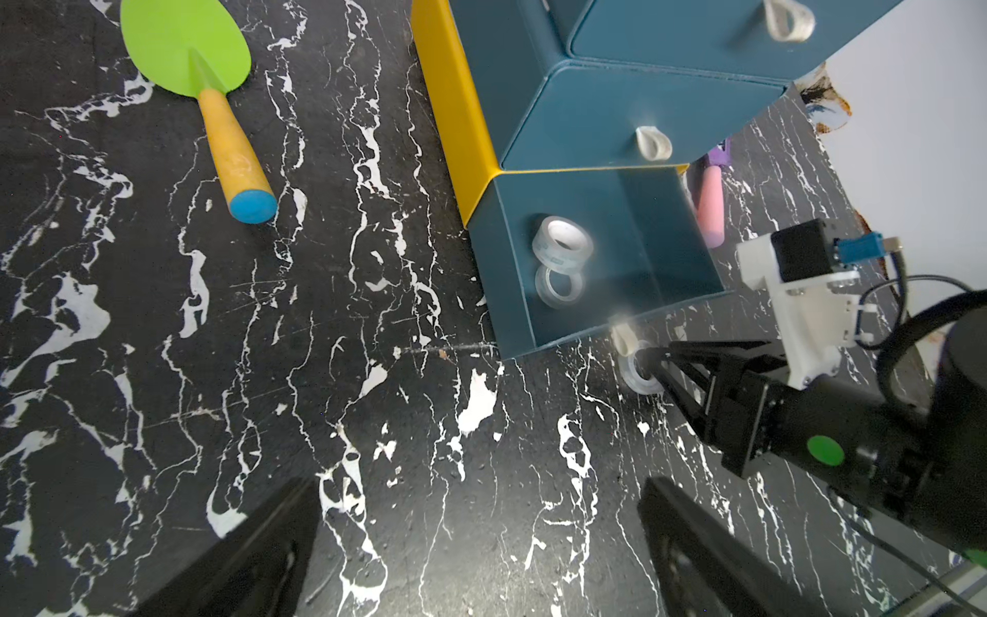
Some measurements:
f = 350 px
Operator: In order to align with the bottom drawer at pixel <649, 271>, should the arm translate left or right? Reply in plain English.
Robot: Relative to the gripper, the bottom drawer at pixel <649, 271> is on the right.
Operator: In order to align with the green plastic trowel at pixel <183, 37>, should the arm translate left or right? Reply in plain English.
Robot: Relative to the gripper, the green plastic trowel at pixel <183, 37> is on the left.
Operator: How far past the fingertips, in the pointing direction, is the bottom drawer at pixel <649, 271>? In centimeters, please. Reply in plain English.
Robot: In the gripper's forward direction, the gap from the tips to the bottom drawer at pixel <649, 271> measures 24.8 centimeters.
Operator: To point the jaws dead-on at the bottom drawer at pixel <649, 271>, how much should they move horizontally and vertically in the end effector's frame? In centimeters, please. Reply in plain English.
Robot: In the gripper's own frame, pointing the fingers straight at the bottom drawer at pixel <649, 271> calls for a shift of 16.2 centimeters to the right and 3.9 centimeters down.
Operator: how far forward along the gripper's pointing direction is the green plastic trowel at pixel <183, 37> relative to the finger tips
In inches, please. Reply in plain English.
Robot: Counting only the direction the gripper points, the green plastic trowel at pixel <183, 37> is ahead of the jaw tips by 9.4 inches.
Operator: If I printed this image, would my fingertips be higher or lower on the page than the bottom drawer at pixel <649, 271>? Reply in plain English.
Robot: In the image, the fingertips appear lower than the bottom drawer at pixel <649, 271>.
